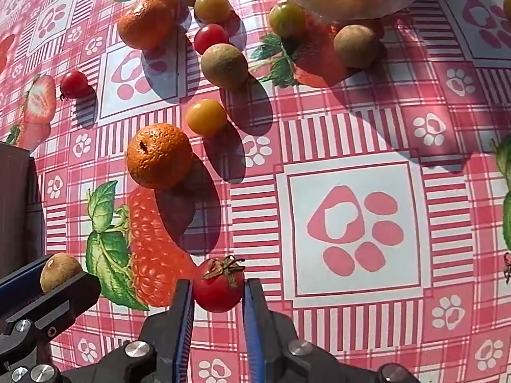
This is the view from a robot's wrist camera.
Query: From the tangerine at (160, 153) to the red cherry tomato at (211, 33): what is the 3D move in camera-relative left/right, up/down and forward/back?
Result: Right by 2.5 centimeters, up by 7.6 centimeters, forward by 1.2 centimeters
Query: Does the tangerine at (160, 153) come in narrower than 5.6 centimeters? (Y/N)
Result: Y
